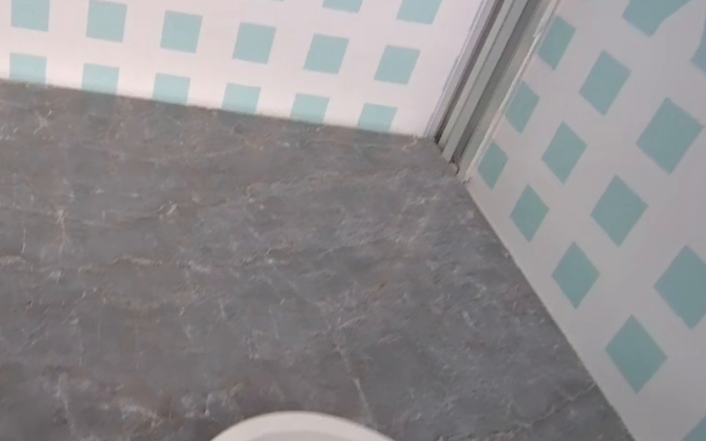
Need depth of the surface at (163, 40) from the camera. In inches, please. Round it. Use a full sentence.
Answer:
The depth of the surface at (163, 40) is 18 in.
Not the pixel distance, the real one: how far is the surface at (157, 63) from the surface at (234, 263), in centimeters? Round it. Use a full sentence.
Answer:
The Euclidean distance from the surface at (157, 63) to the surface at (234, 263) measures 21 cm.
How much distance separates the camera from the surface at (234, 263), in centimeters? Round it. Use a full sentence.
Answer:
Looking through the camera, the surface at (234, 263) is about 34 cm away.
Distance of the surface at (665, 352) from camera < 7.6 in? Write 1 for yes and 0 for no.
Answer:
0
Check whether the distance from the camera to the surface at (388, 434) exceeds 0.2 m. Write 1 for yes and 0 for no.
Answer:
1
